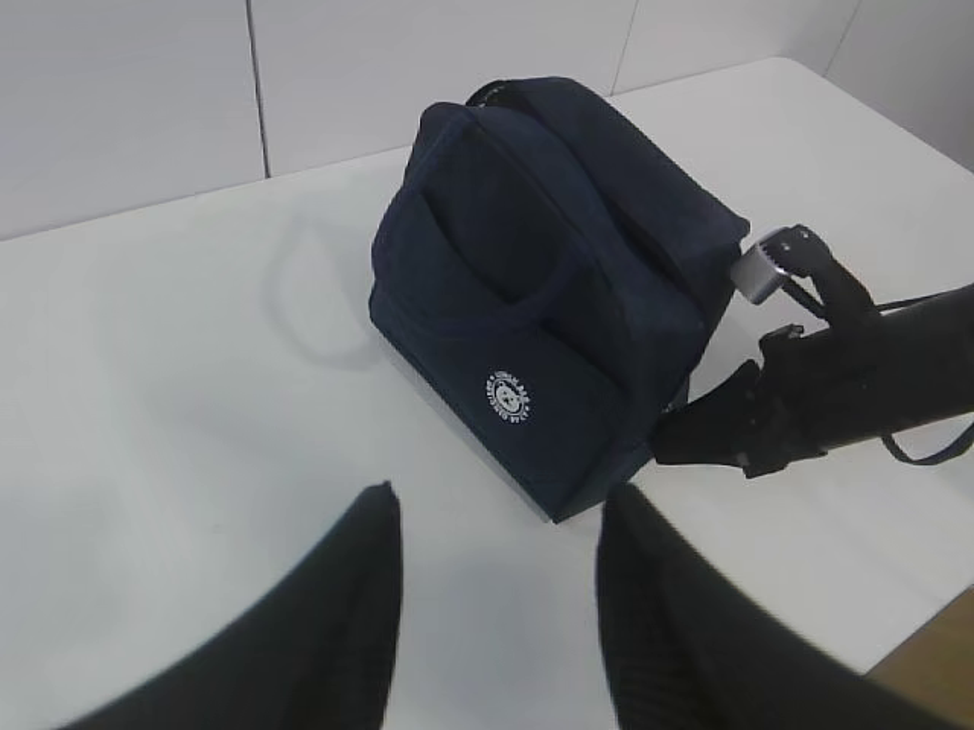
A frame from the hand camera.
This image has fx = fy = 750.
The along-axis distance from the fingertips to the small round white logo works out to 11.4 in.
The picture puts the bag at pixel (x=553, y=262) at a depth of 14.4 in.
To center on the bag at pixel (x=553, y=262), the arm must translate right.
